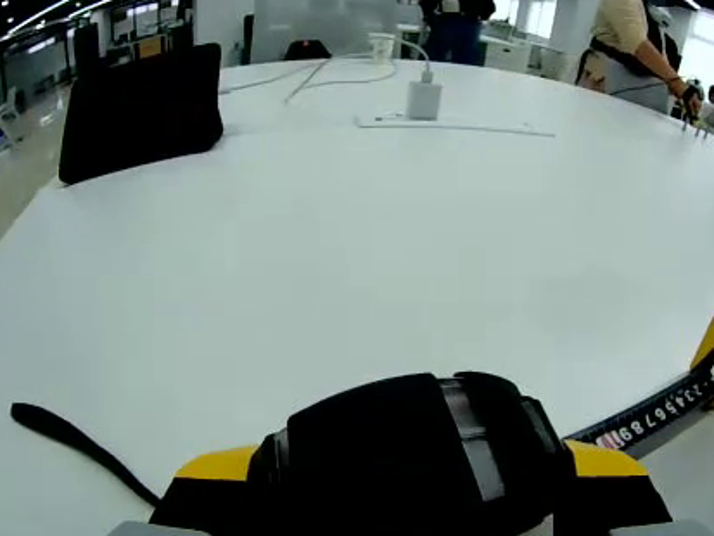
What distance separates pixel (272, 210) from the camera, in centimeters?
About 28.6 centimeters
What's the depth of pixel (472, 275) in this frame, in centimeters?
About 22.8 centimeters
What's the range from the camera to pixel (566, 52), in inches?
About 151.1 inches
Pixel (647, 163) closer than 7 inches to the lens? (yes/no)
No
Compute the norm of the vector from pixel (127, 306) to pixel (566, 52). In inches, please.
About 220.3 inches
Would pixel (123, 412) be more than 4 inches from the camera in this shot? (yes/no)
Yes
